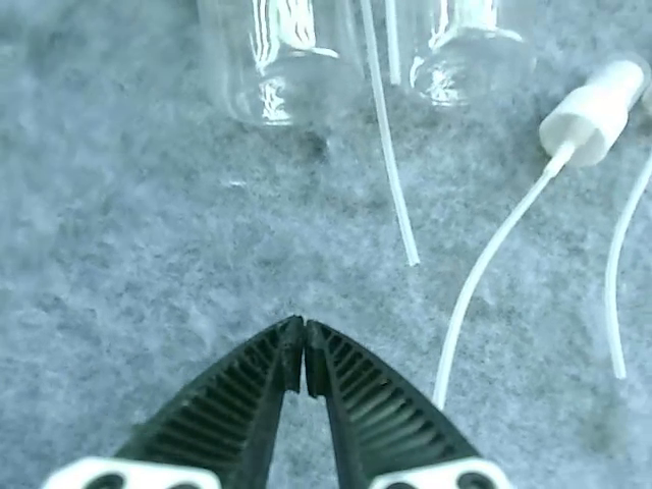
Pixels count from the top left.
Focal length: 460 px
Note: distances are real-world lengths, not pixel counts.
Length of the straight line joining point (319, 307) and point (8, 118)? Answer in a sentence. The Euclidean distance from point (319, 307) to point (8, 118) measures 10.0cm.
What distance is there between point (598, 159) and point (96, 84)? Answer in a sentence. A string stretched from point (598, 159) to point (96, 84) would measure 15.9cm.
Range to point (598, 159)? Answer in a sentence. The distance from the camera to point (598, 159) is 15.5cm.
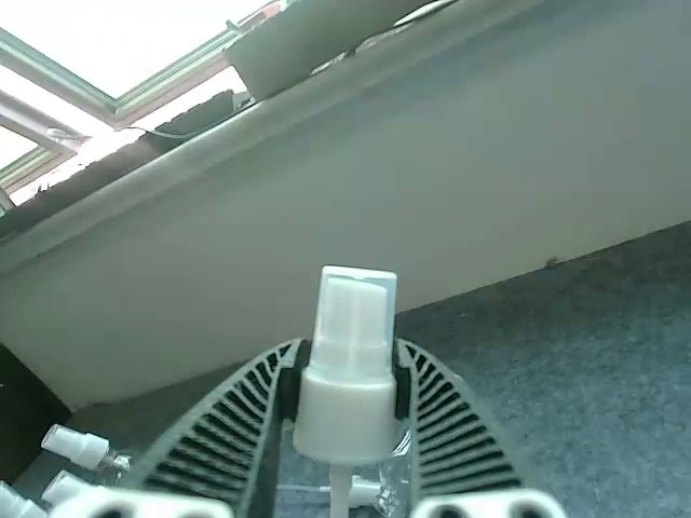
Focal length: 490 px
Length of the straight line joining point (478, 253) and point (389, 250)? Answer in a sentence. The Euclidean distance from point (478, 253) to point (389, 250) measures 8.9cm.
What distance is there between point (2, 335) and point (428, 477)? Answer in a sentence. A string stretched from point (2, 335) to point (428, 477) would measure 77.1cm.
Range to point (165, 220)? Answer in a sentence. The distance from the camera to point (165, 220) is 52.4cm.
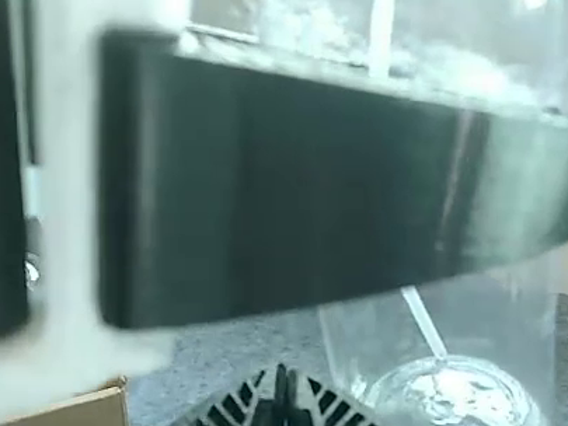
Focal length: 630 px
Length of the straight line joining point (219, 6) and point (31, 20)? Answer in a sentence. The Euclidean distance from point (219, 6) to point (31, 20) measures 49.9cm.
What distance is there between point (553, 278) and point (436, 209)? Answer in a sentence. A string stretched from point (553, 278) to point (436, 209) would measure 41.0cm.
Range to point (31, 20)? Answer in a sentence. The distance from the camera to point (31, 20) is 4.8cm.
